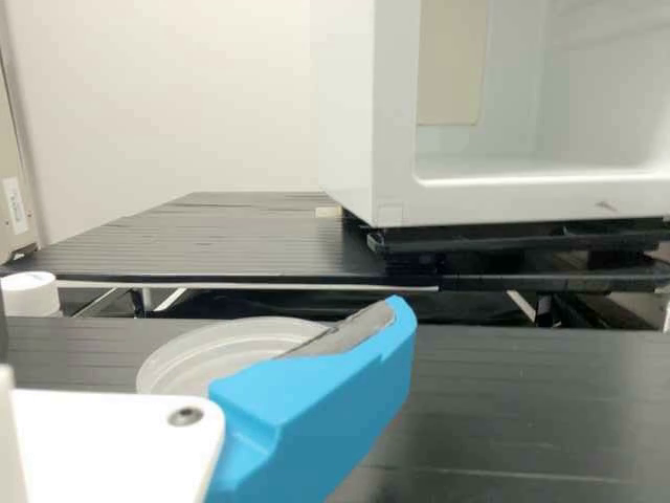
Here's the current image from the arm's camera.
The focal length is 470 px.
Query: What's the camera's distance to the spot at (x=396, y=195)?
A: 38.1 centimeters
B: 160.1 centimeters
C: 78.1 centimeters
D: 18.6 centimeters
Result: A: 38.1 centimeters
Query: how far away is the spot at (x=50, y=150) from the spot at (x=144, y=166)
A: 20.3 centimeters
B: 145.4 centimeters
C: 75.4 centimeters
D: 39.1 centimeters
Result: A: 20.3 centimeters
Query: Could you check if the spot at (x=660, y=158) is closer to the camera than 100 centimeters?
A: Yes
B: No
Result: A: Yes
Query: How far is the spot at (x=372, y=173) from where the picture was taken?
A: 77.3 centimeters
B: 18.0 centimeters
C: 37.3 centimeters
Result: C: 37.3 centimeters
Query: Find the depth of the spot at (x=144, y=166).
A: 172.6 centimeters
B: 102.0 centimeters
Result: B: 102.0 centimeters
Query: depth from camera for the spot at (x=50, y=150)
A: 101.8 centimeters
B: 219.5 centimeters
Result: A: 101.8 centimeters
